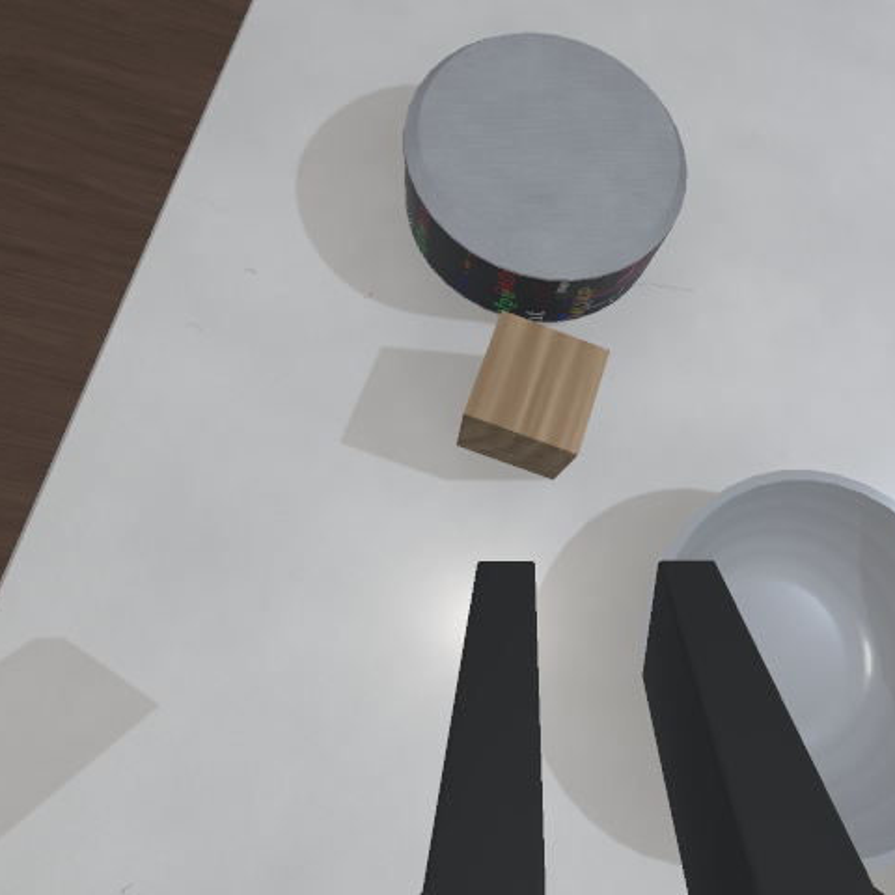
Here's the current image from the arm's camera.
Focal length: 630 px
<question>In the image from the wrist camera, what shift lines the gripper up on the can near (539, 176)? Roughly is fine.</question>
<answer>left 0 cm, then up 4 cm</answer>
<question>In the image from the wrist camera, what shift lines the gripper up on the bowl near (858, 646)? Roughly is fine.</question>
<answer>right 9 cm, then down 8 cm</answer>
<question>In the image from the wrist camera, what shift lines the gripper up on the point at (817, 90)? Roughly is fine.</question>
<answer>right 11 cm, then up 6 cm</answer>
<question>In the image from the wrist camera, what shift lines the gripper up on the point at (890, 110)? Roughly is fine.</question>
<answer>right 14 cm, then up 6 cm</answer>
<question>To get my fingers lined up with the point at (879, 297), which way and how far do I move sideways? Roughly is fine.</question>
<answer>right 12 cm</answer>
